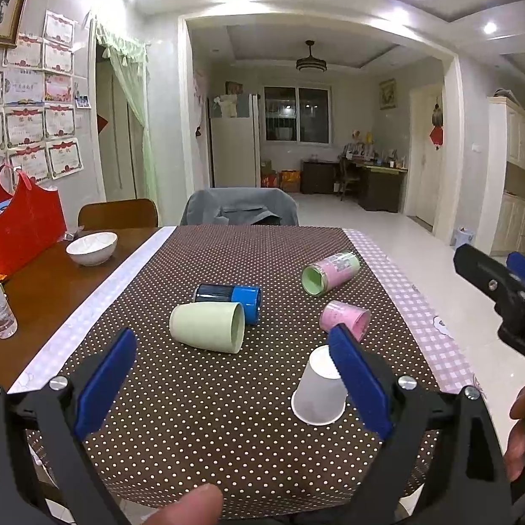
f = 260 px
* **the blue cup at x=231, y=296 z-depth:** 43.1 cm
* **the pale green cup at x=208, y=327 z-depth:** 36.1 cm
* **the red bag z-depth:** 68.2 cm
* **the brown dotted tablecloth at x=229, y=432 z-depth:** 26.4 cm
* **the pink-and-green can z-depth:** 50.0 cm
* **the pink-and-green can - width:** 6.2 cm
